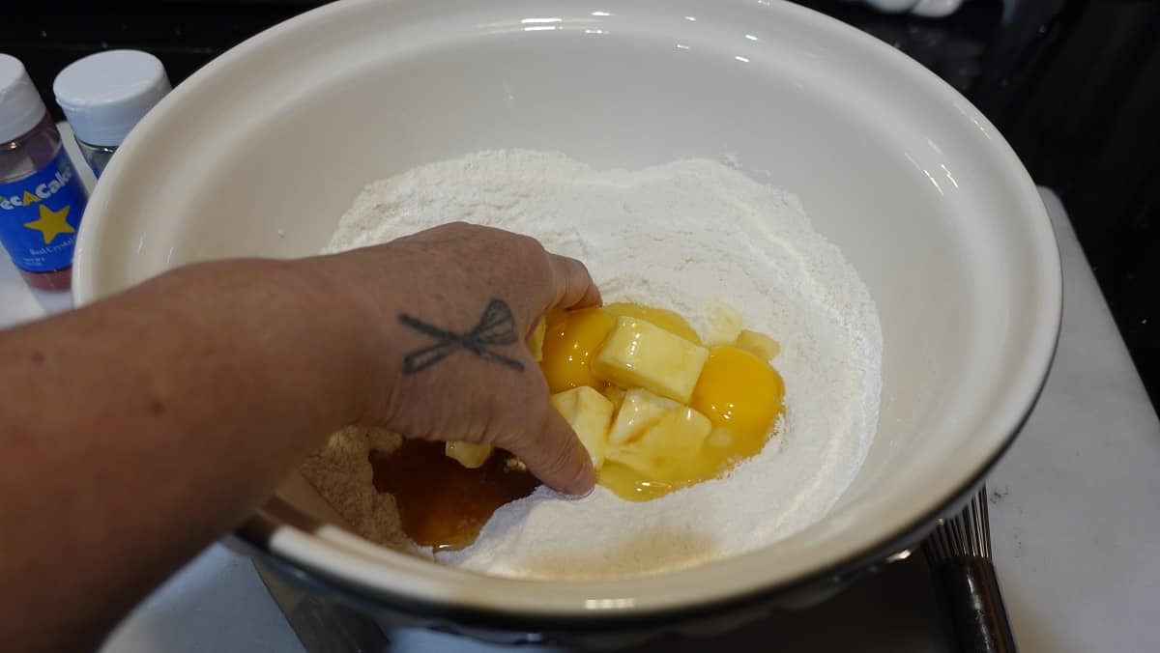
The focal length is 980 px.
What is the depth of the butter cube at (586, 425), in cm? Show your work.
Edges: (553, 395), (600, 467)
Actual span ~ 3.1 cm
Apparent span = sqrt((600 - 553)**2 + (467 - 395)**2) = 86 px
Depth = focal length * actual span / apparent span = 980 * 3.1 / 86 = 35.3 cm
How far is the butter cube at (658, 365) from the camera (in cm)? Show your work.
Edges: (604, 343), (698, 379)
Actual span ~ 3.7 cm
Apparent span = sqrt((698 - 604)**2 + (379 - 343)**2) = 101 px
Depth = focal length * actual span / apparent span = 980 * 3.7 / 101 = 35.9 cm
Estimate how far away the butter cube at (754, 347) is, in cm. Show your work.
Edges: (738, 335), (778, 353)
Actual span ~ 1.8 cm
Apparent span = sqrt((778 - 738)**2 + (353 - 335)**2) = 44 px
Depth = focal length * actual span / apparent span = 980 * 1.8 / 44 = 40.1 cm
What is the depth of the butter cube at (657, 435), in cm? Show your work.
Edges: (614, 419), (699, 454)
Actual span ~ 3.3 cm
Apparent span = sqrt((699 - 614)**2 + (454 - 419)**2) = 92 px
Depth = focal length * actual span / apparent span = 980 * 3.3 / 92 = 35.2 cm
